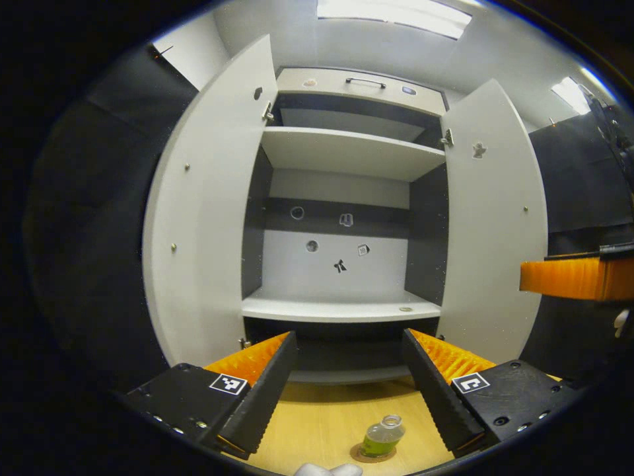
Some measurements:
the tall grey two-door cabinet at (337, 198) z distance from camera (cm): 69.8
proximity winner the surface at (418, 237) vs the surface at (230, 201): surface at (230, 201)
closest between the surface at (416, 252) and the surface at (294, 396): surface at (294, 396)
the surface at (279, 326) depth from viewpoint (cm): 63.6
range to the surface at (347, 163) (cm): 60.8
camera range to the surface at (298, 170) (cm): 69.6
